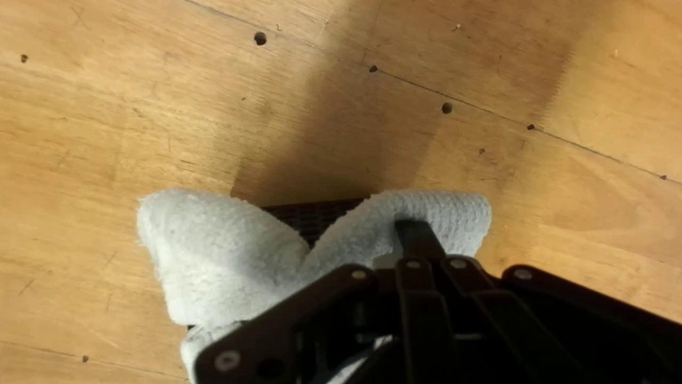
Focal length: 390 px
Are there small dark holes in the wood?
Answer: Yes, there are several.
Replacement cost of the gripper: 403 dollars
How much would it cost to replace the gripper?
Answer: Replacing the gripper would cost 403 dollars.
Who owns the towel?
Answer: The photo doesn't show who it belongs to, so I can't tell.
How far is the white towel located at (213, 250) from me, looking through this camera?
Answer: I'd say 16.6 cm.
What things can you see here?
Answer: I can see a pale towel, part of a dark woven-looking item beneath it, a wooden surface with small holes, and a black gripper.
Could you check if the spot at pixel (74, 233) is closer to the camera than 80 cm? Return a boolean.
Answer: True
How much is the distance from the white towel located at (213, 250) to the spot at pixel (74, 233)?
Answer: That's roughly 21.7 cm.
